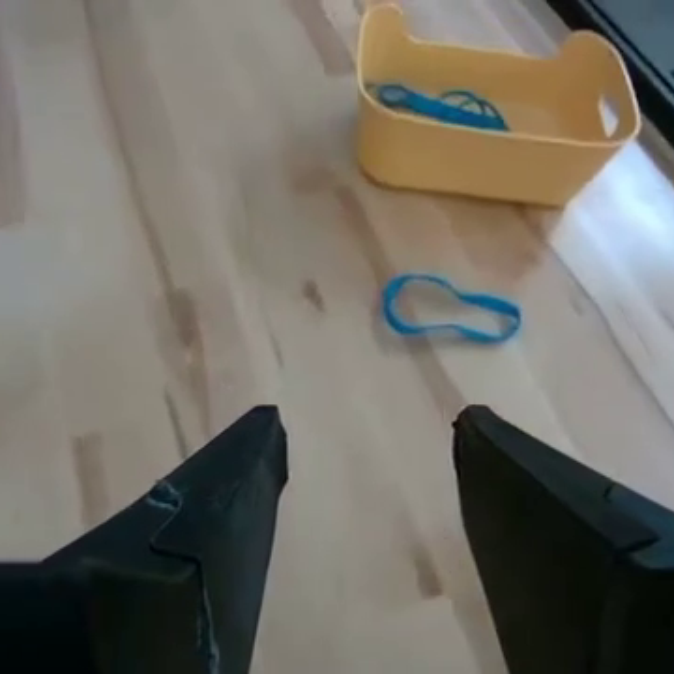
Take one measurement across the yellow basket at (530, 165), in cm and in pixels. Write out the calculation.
Actual span ≈ 16.3 cm
Opposite edges: (360, 91), (636, 128)
Span in pixels = √((636 - 360)² + (128 - 91)²) = 278 px
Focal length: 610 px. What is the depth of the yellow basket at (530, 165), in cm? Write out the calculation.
Distance = focal length · actual span / span in pixels = 610 · 16.3 / 278 = 35.8 cm
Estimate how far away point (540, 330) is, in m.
0.321
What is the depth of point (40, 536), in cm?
24.3
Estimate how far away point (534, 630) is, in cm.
7.7
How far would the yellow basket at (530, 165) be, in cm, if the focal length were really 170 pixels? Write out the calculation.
Distance = focal length · actual span / span in pixels = 170 · 16.3 / 278 = 10.0 cm
